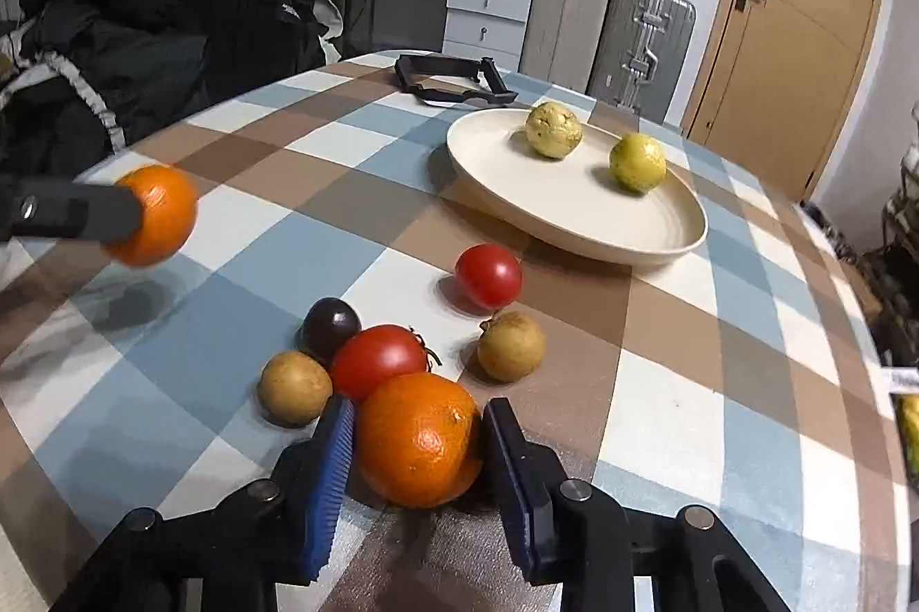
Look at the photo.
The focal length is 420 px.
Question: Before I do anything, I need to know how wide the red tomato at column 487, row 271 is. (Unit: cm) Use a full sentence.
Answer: The breadth of the red tomato at column 487, row 271 is about 3.1 centimeters.

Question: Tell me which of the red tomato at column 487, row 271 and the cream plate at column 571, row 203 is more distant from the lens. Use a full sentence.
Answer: Of the pair the red tomato at column 487, row 271 and the cream plate at column 571, row 203, the one farther out is the cream plate.

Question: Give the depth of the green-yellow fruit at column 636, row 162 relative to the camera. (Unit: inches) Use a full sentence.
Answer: The green-yellow fruit at column 636, row 162 appears at a camera distance of 10.9 inches.

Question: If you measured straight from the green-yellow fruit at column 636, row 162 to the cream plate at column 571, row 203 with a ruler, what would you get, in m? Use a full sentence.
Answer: The estimated distance from the cream plate at column 571, row 203 to the green-yellow fruit at column 636, row 162 is 0.068 meters.

